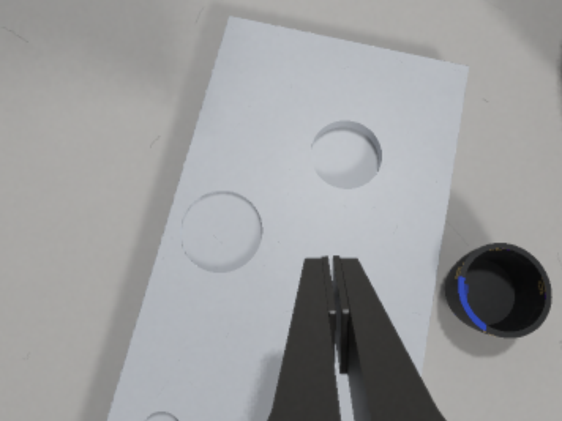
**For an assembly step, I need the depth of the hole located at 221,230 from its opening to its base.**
0.3 cm

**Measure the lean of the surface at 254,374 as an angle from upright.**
90°

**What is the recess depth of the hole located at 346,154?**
0.8 cm

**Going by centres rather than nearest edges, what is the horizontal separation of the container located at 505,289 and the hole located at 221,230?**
11.4 cm

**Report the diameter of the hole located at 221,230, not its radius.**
3.5 cm

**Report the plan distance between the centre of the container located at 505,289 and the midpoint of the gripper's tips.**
7.3 cm

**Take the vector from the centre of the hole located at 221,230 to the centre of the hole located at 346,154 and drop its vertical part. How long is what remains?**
6.3 cm

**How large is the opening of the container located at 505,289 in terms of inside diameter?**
3.1 cm

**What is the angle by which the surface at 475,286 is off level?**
0°

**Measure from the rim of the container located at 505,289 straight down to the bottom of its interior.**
2.4 cm

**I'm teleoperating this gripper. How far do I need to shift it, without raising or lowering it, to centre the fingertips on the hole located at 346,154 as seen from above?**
6.1 cm

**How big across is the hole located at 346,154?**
3.1 cm

